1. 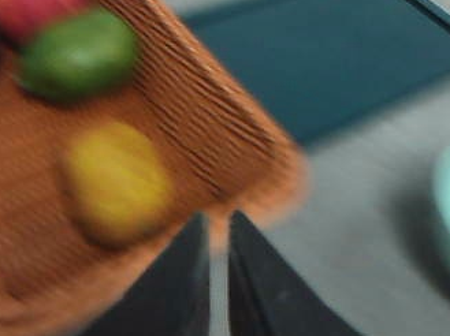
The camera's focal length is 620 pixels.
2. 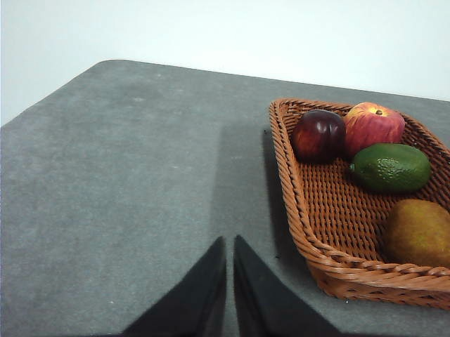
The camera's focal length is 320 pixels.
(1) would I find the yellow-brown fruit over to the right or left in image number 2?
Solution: right
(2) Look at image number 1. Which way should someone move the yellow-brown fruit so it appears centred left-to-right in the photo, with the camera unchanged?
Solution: right
